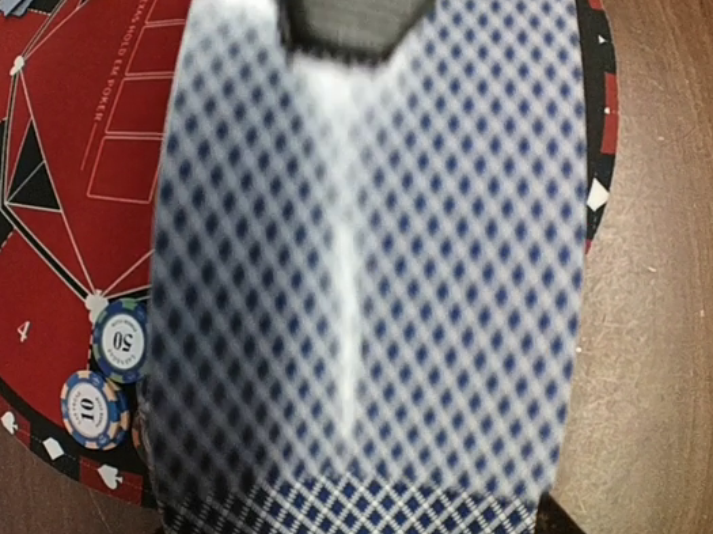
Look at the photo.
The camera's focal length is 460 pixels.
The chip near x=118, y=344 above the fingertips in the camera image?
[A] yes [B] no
A
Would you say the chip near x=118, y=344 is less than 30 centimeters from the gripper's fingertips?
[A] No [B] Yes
B
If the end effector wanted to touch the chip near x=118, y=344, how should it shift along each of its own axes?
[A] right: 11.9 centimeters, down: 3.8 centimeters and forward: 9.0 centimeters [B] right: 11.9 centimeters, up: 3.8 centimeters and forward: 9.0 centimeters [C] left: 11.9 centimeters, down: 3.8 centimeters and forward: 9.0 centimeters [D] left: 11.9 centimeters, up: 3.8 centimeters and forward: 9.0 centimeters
C
